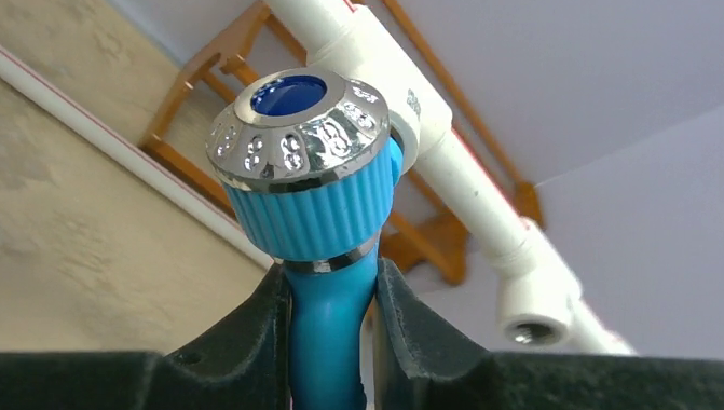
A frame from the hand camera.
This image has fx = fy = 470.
In this image, the depth of the blue faucet near (315, 207) is roughly 91 mm.
In this image, the depth of pixel (67, 320) is roughly 409 mm.
In this image, the depth of pixel (39, 41) is roughly 496 mm.
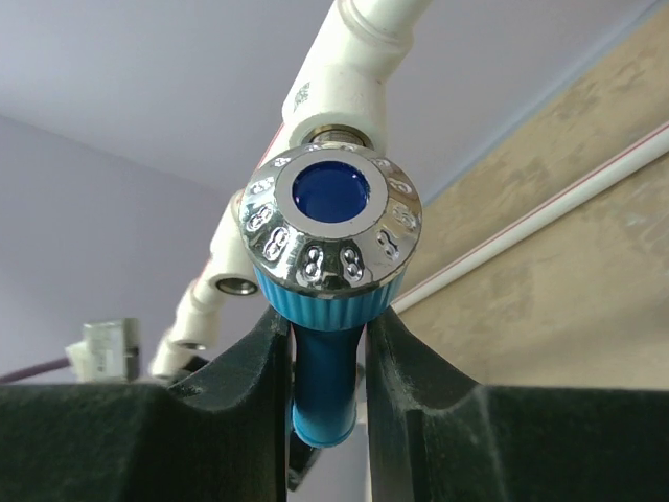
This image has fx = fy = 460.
In this image, the depth of the small bright blue plastic faucet near (328, 298) is roughly 95 mm.
In this image, the depth of pixel (147, 310) is roughly 766 mm.
In this image, the depth of pixel (509, 154) is roughly 683 mm.
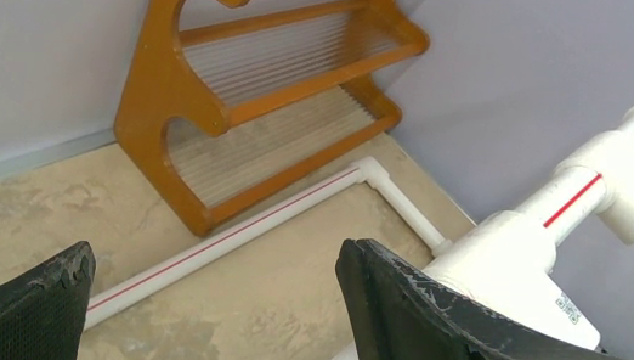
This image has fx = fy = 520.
In this image, the depth of pixel (460, 200) is roughly 946 mm.
In this image, the depth of pixel (187, 34) is roughly 599 mm.
In this image, the depth of pixel (560, 342) is roughly 86 mm.
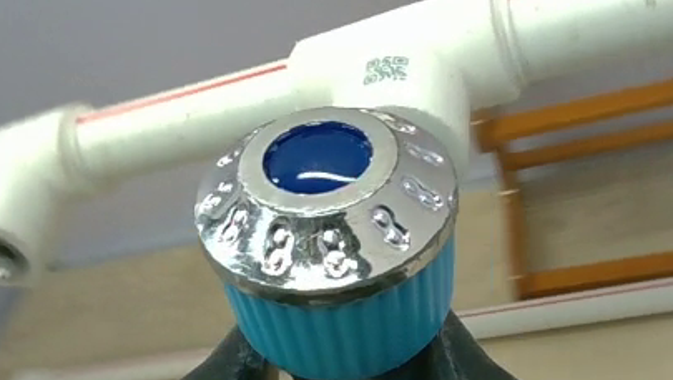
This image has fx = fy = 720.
In this image, the depth of the blue faucet near (351, 329) is roughly 92 mm.
In this image, the depth of pixel (343, 19) is roughly 668 mm.
In this image, the depth of pixel (235, 258) is roughly 91 mm.
